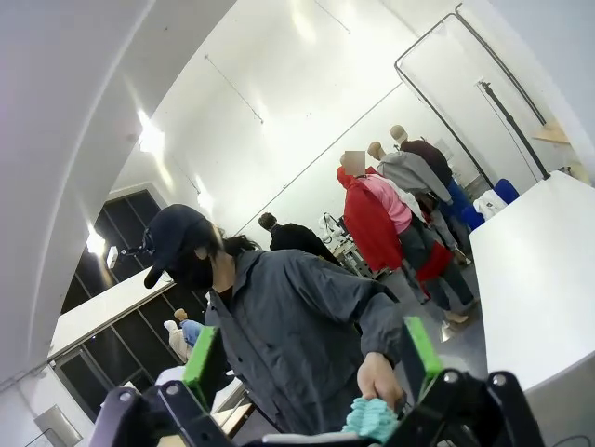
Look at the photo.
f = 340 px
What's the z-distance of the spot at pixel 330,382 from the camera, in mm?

794 mm

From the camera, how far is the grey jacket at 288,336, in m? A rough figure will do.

0.81 m

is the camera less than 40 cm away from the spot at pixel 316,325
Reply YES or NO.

NO

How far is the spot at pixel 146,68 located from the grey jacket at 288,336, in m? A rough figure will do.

1.79 m

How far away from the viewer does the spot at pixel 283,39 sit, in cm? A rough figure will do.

504 cm

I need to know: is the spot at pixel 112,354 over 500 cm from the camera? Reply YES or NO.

YES

